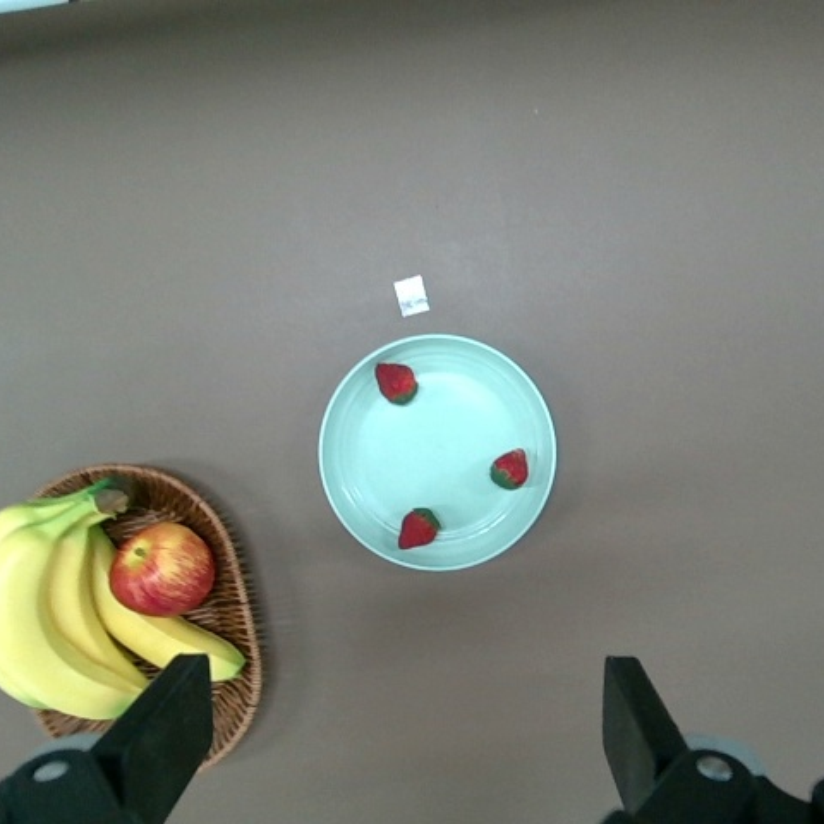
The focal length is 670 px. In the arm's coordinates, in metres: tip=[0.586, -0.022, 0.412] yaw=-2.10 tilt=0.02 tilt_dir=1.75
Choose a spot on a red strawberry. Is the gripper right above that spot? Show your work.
Red strawberry: pixel (421, 524)
Spot straight below the gripper: (448, 443)
Offset right in the picture ≈ -0.023 m
Offset up in the picture ≈ -0.064 m
Picture right, in the arm's axes = (cos(yaw), sin(yaw)) = (cos(-2.10), sin(-2.10)) = (-0.505, -0.863)
Picture up, in the arm's axes = (-sin(yaw), cos(yaw)) = (0.863, -0.505)
Move = offset right · picture right + offset up · picture up = -0.023 · (-0.505, -0.863) + (-0.064) · (0.863, -0.505) = (-0.044, 0.052) m
Goal = tip + move = (0.586, -0.022) + (-0.044, 0.052) = (0.542, 0.030) m
Length of the move = √((-0.044)² + 0.052²) = 0.068 m
Lined up (within 0.02 m)? 0.068 ≥ 0.02, so no
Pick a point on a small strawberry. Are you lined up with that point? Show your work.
Small strawberry: pixel (399, 385)
Spot straight below the gripper: (448, 443)
Offset right in the picture ≈ -0.039 m
Offset up in the picture ≈ 0.051 m
Picture right, in the arm's axes = (cos(yaw), sin(yaw)) = (cos(-2.10), sin(-2.10)) = (-0.505, -0.863)
Picture up, in the arm's axes = (-sin(yaw), cos(yaw)) = (0.863, -0.505)
Move = offset right · picture right + offset up · picture up = -0.039 · (-0.505, -0.863) + 0.051 · (0.863, -0.505) = (0.064, 0.008) m
Goal = tip + move = (0.586, -0.022) + (0.064, 0.008) = (0.650, -0.014) m
Length of the move = √(0.064² + 0.008²) = 0.064 m
Lined up (within 0.02 m)? 0.064 ≥ 0.02, so no
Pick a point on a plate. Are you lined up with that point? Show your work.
Plate: pixel (395, 459)
Spot straight below the gripper: (448, 443)
Offset right in the picture ≈ -0.045 m
Offset up in the picture ≈ -0.014 m
Picture right, in the arm's axes = (cos(yaw), sin(yaw)) = (cos(-2.10), sin(-2.10)) = (-0.505, -0.863)
Picture up, in the arm's axes = (-sin(yaw), cos(yaw)) = (0.863, -0.505)
Move = offset right · picture right + offset up · picture up = -0.045 · (-0.505, -0.863) + (-0.014) · (0.863, -0.505) = (0.011, 0.046) m
Goal = tip + move = (0.586, -0.022) + (0.011, 0.046) = (0.597, 0.024) m
Length of the move = √(0.011² + 0.046²) = 0.047 m
Lined up (within 0.02 m)? 0.047 ≥ 0.02, so no
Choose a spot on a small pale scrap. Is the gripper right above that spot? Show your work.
Small pale scrap: pixel (409, 290)
Spot straight below the gripper: (448, 443)
Offset right in the picture ≈ -0.030 m
Offset up in the picture ≈ 0.129 m
Picture right, in the arm's axes = (cos(yaw), sin(yaw)) = (cos(-2.10), sin(-2.10)) = (-0.505, -0.863)
Picture up, in the arm's axes = (-sin(yaw), cos(yaw)) = (0.863, -0.505)
Move = offset right · picture right + offset up · picture up = -0.030 · (-0.505, -0.863) + 0.129 · (0.863, -0.505) = (0.126, -0.039) m
Goal = tip + move = (0.586, -0.022) + (0.126, -0.039) = (0.712, -0.061) m
Length of the move = √(0.126² + (-0.039)²) = 0.132 m
Lined up (within 0.02 m)? 0.132 ≥ 0.02, so no
